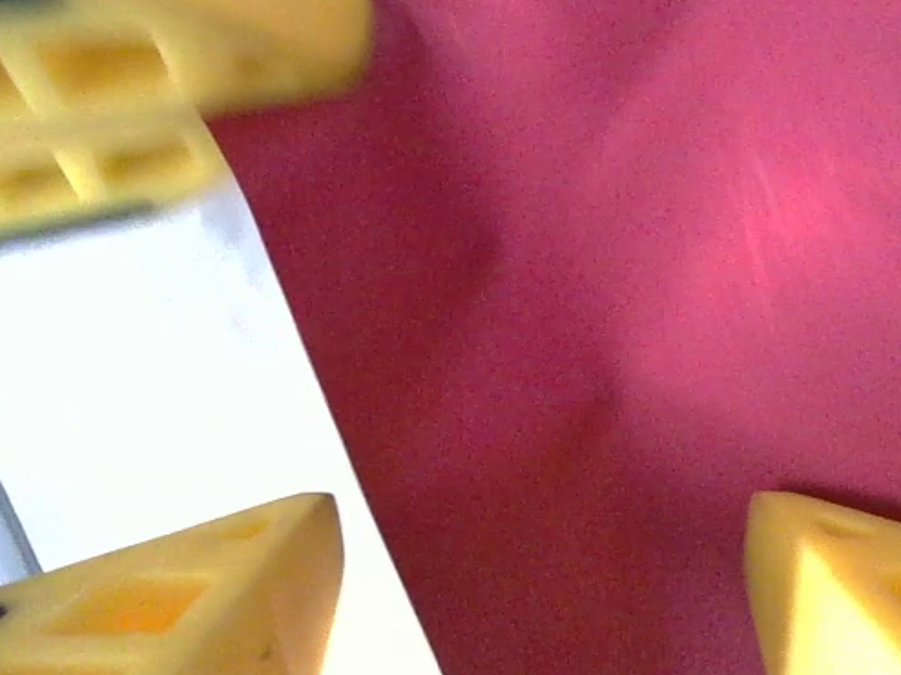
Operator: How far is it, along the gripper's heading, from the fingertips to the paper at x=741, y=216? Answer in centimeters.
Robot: 1.9 cm.
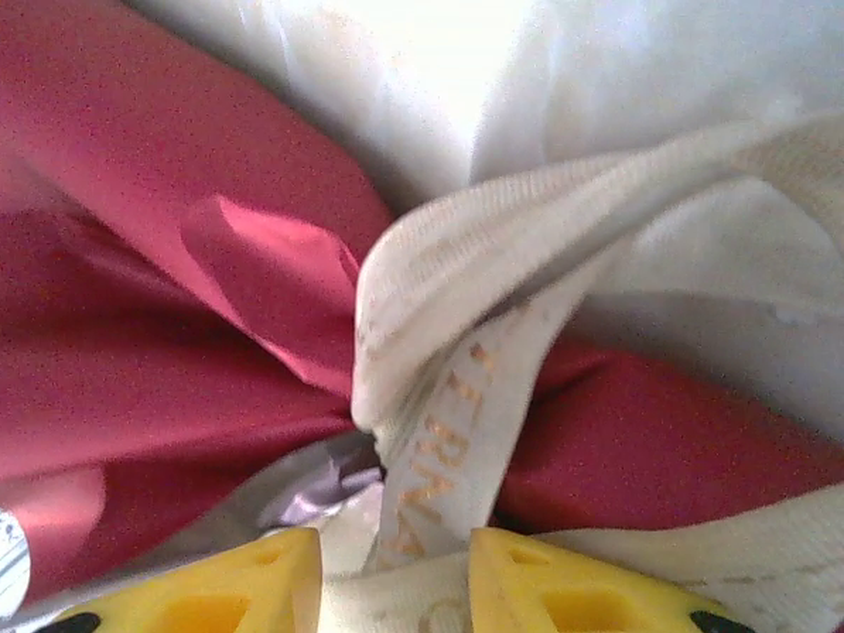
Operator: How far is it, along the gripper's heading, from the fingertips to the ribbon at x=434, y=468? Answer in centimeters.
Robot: 1.1 cm.
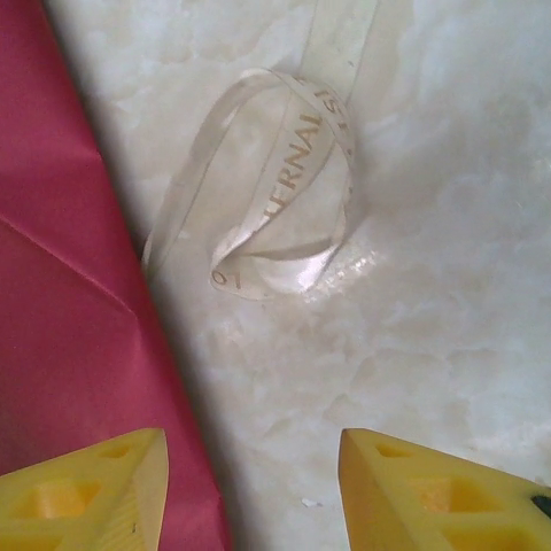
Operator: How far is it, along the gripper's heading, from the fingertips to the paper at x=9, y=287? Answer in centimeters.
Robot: 15.5 cm.
